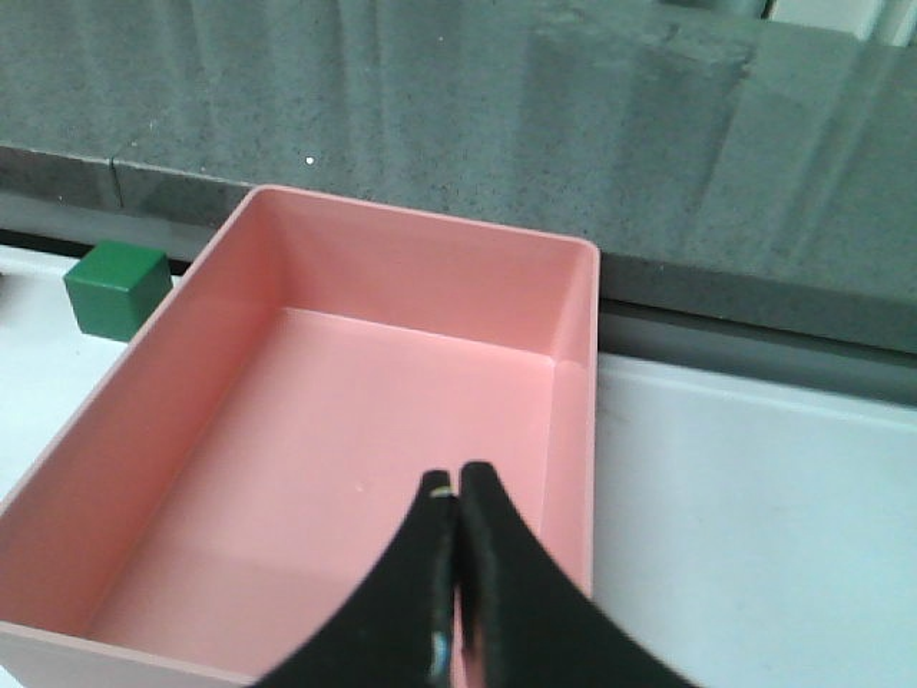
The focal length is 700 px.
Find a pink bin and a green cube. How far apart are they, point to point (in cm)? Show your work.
Pink bin: pixel (348, 347), depth ≈ 51.5 cm
Green cube: pixel (122, 280), depth ≈ 48.2 cm
Gap across the image ≈ 15.5 cm
Depth gap = 51.5 − 48.2 = 3.3 cm
Total distance = √(gap across the image² + depth gap²) = √(15.5² + 3.3²) = 15.8 cm
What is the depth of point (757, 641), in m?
0.384
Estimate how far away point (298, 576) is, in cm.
37.5
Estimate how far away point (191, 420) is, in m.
0.425
